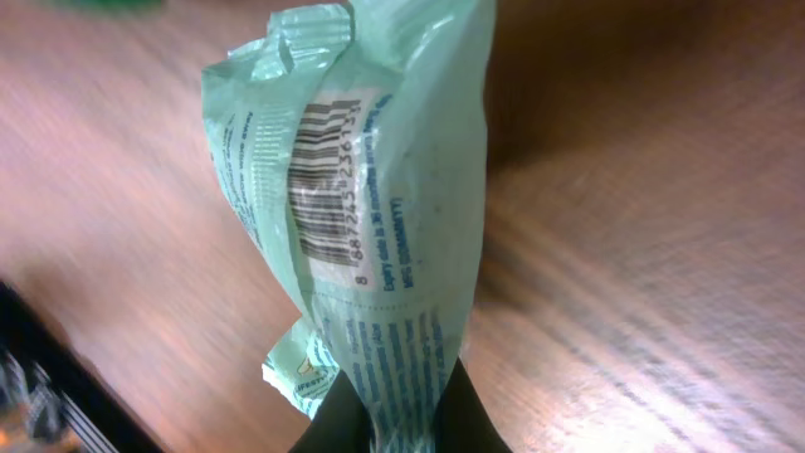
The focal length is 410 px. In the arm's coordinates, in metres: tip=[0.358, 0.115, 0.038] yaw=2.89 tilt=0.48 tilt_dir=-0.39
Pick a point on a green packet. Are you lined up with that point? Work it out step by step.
Green packet: at (345, 125)
Where the gripper would land: (468, 283)
Error right in the picture ≈ -0.002 m
Error up in the picture ≈ 0.058 m
Picture right, in the arm's axes = (cos(yaw), sin(yaw)) = (cos(2.89), sin(2.89)) = (-0.969, 0.249)
Picture up, in the arm's axes = (-sin(yaw), cos(yaw)) = (-0.249, -0.969)
Move = error right × picture right + error up × picture up = -0.002 × (-0.969, 0.249) + 0.058 × (-0.249, -0.969) = (-0.013, -0.057) m
Goal = tip + move = (0.358, 0.115) + (-0.013, -0.057) = (0.345, 0.058) m
Distance to move = √((-0.013)² + (-0.057)²) = 0.058 m
Lined up (within 0.02 m)? 0.058 ≥ 0.02, so no
